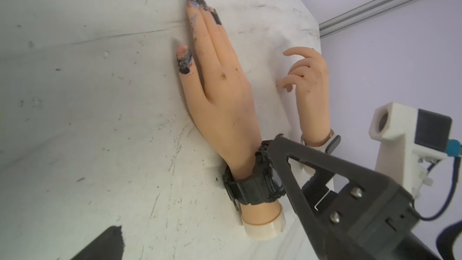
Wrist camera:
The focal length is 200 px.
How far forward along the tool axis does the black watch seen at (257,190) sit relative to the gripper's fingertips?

3.7in.

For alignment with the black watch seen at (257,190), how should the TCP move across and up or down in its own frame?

1.3in right / 2.5in down.

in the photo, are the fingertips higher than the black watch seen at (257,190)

No.

